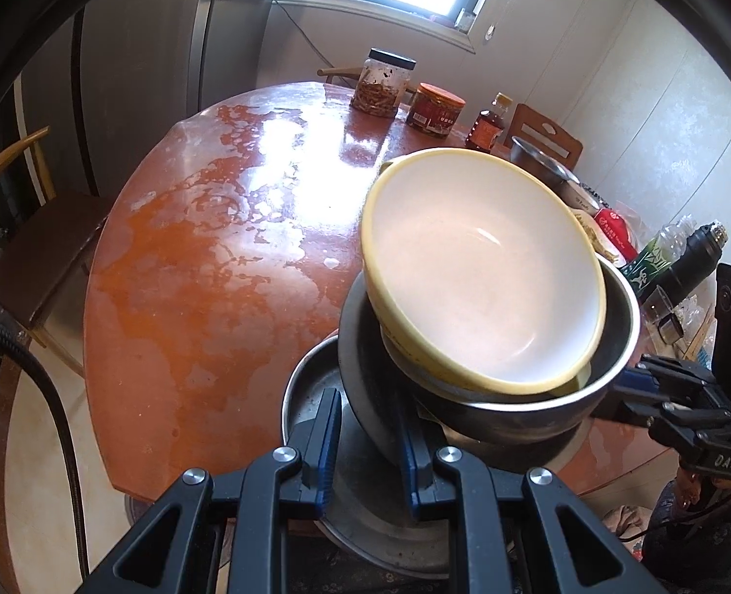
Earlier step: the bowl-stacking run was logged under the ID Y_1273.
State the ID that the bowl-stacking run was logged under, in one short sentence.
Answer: The run was logged under the ID Y_1273.
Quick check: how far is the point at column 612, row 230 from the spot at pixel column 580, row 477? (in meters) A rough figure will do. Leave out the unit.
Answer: 0.57
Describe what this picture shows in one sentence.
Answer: A black gripper is in front of a stack of bowls and metal basins at the edge of a shiny reddish-brown table, with jars and bottles further back.
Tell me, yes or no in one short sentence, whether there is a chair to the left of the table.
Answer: Yes, there is a chair to the left of the table.
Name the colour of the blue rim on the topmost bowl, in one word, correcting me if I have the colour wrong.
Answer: Yellow
